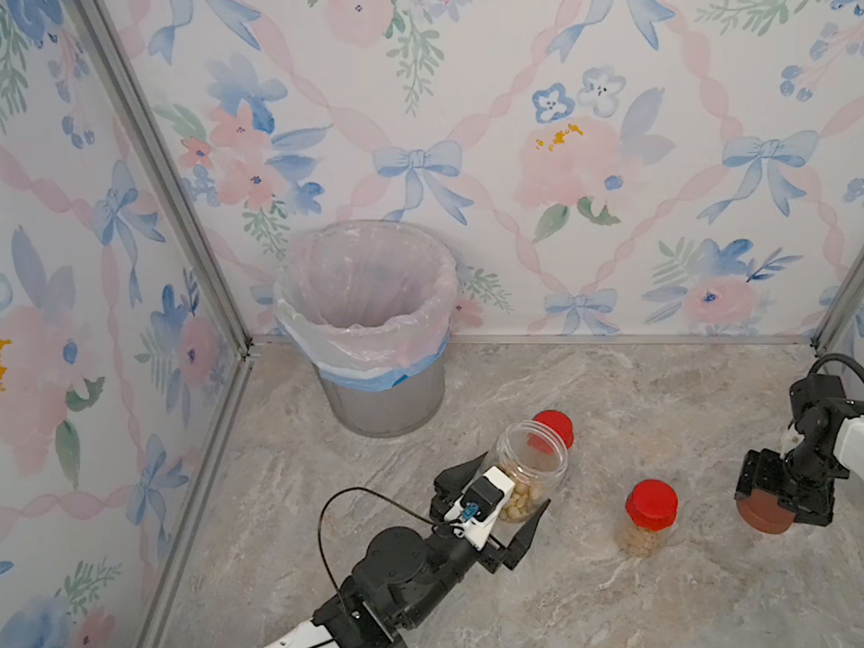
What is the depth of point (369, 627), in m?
0.60
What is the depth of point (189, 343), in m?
1.09
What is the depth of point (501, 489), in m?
0.60
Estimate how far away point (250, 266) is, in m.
1.14
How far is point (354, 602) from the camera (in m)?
0.62
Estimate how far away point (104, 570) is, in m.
0.84
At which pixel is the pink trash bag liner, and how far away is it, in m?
(370, 304), 1.069 m
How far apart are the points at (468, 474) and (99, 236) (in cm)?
61.2
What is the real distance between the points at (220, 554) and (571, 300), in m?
0.77
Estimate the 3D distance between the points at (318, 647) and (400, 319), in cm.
45.9
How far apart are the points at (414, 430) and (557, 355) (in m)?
0.33
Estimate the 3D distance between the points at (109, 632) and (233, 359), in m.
0.58
